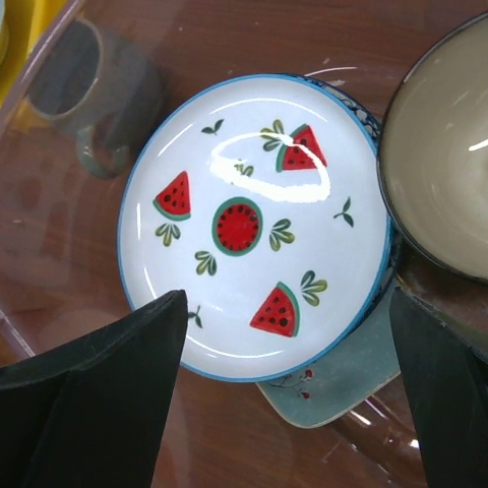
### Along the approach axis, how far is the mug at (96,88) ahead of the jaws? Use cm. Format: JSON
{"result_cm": 17.9}

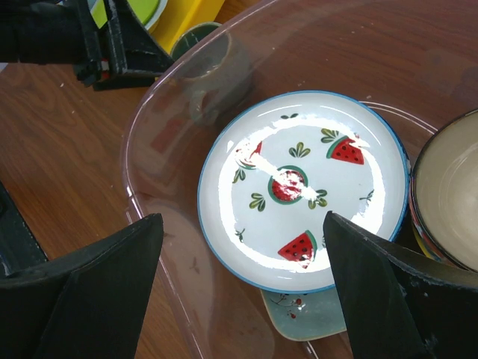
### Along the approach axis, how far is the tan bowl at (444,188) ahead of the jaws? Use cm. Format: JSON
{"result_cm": 5.9}

